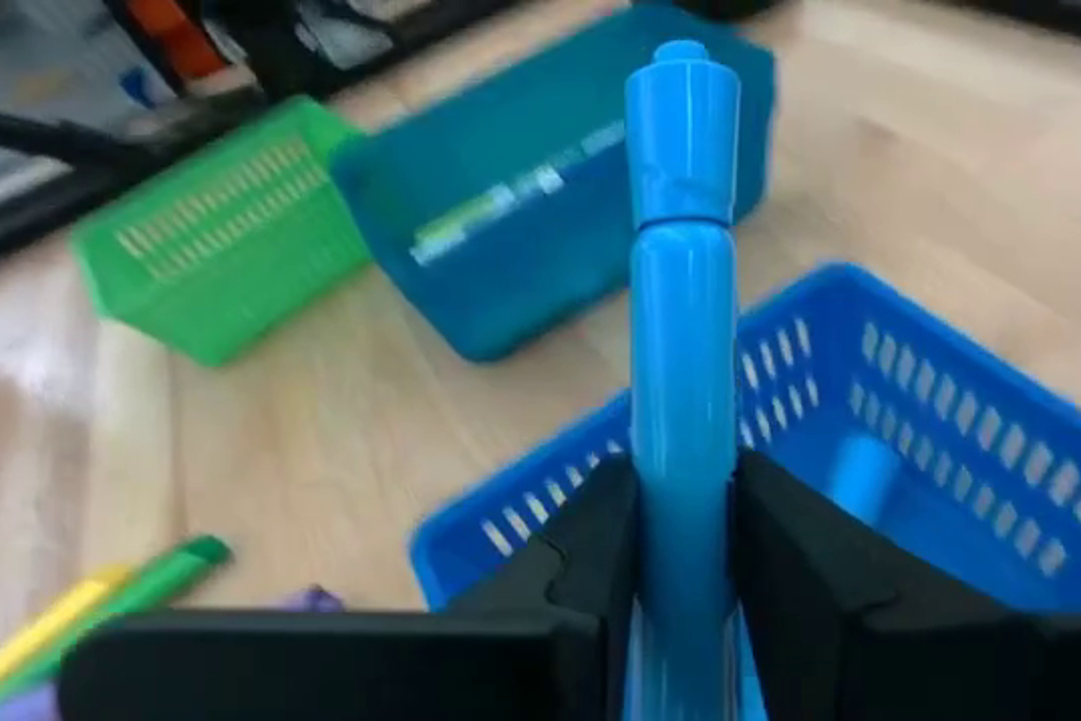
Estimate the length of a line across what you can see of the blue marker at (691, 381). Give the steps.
True span: about 1.5 cm
Endpoints: (633, 381), (733, 381)
Apparent span = 733 - 633 = 100 px
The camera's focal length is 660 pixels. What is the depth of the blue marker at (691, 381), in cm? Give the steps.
Distance from the camera = focal length * true span / apparent span = 660 * 1.5 / 100 = 9.9 cm
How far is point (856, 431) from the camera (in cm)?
22.0
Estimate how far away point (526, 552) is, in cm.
7.1
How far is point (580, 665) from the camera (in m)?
0.048
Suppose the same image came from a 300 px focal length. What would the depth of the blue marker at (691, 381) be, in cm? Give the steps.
Distance from the camera = focal length * true span / apparent span = 300 * 1.5 / 100 = 4.5 cm
